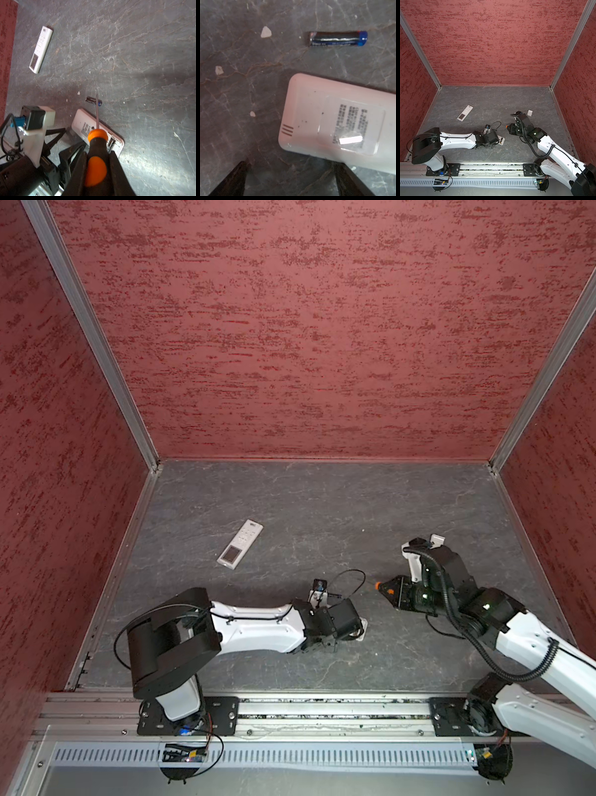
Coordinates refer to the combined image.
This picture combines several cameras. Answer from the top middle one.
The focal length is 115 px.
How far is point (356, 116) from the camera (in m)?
0.079
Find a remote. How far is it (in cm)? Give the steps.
Pixel: (357, 126)
Opposite edges: (358, 166), (375, 90)
Size in the image = √((375 - 358)² + (166 - 90)²) = 78 px
Physical size ≈ 5.3 cm
Distance from the camera = focal length · physical size / size in the image = 115 · 5.3 / 78 = 7.8 cm
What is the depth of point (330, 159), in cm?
8.4
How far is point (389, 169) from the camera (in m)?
0.083
